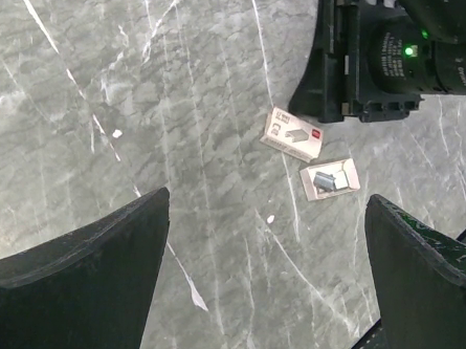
Operator: Figure out the length of the box seen at [289, 134].
a. 16.9 centimetres
b. 8.1 centimetres
c. 5.6 centimetres
d. 11.7 centimetres
Robot: c
Operator: How wide does the box seen at [289, 134] measure?
a. 1.6 centimetres
b. 1.1 centimetres
c. 3.4 centimetres
d. 2.3 centimetres
Robot: c
